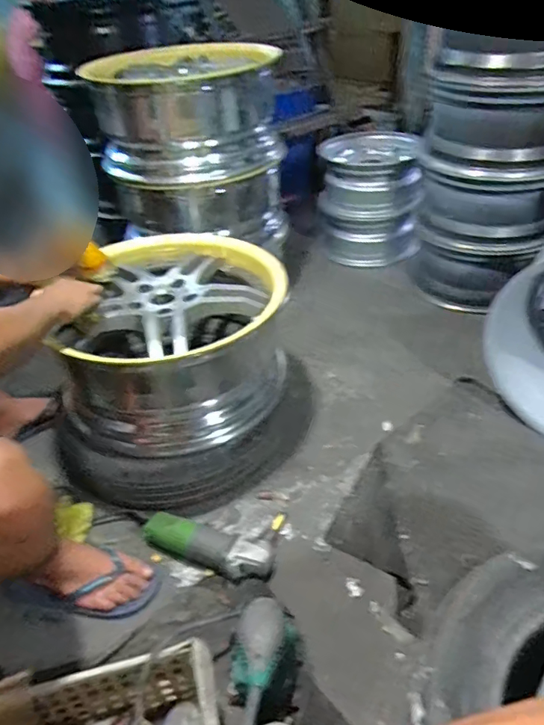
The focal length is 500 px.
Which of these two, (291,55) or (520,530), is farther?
(291,55)

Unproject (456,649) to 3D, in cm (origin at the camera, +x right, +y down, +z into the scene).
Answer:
(23.4, 36.4, 63.6)

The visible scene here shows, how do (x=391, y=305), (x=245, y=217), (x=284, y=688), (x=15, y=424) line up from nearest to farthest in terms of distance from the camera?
(x=284, y=688) → (x=15, y=424) → (x=245, y=217) → (x=391, y=305)

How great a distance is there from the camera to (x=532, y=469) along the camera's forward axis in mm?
1013

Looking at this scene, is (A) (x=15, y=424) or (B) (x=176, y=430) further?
(A) (x=15, y=424)

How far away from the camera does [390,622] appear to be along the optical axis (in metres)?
0.824

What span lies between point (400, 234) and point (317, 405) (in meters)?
0.780

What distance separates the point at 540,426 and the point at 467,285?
550mm

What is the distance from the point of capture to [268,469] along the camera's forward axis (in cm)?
106.5

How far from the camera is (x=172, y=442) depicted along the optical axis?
96.4 cm

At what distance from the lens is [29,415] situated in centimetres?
124.2

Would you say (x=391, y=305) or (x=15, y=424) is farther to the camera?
(x=391, y=305)

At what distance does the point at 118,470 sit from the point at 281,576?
368mm

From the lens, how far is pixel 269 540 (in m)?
0.939

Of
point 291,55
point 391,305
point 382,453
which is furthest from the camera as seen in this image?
point 291,55

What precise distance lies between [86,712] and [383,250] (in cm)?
146.0

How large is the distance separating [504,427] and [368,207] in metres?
0.916

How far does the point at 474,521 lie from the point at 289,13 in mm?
1816

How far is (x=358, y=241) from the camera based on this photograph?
1729mm

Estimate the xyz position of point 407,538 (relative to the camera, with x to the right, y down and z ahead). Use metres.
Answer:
(0.249, 0.323, 0.921)

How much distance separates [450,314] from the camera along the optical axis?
1513 millimetres

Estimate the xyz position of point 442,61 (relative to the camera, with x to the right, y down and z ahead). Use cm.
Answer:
(41.9, -74.1, 123.6)

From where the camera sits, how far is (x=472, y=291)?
1487mm
